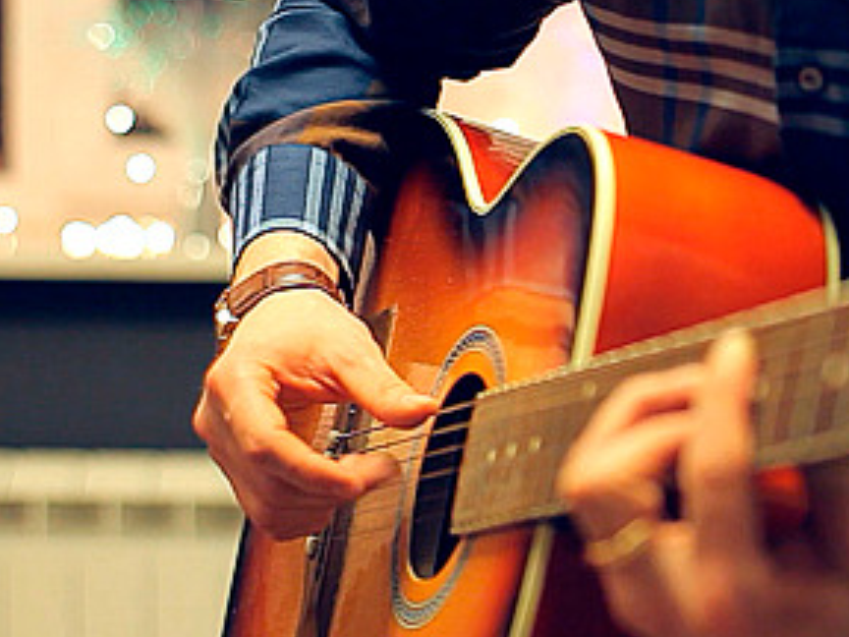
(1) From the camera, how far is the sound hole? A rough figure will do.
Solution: Roughly 1.4 meters from the viewpoint.
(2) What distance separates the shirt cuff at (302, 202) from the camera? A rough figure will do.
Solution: I'd estimate 1.6 meters.
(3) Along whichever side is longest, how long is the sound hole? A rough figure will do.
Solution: Approximately 0.1 meters.
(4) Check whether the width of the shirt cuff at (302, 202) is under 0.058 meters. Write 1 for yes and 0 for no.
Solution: 0
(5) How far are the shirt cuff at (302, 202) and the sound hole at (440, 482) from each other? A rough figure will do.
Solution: I'd say 0.3 meters.
